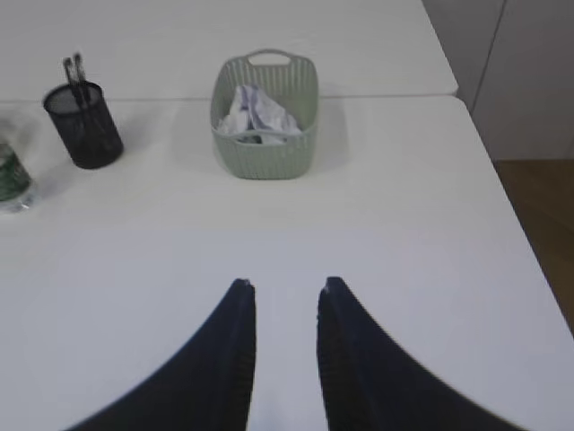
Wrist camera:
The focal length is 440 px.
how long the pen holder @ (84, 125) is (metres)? 0.129 m
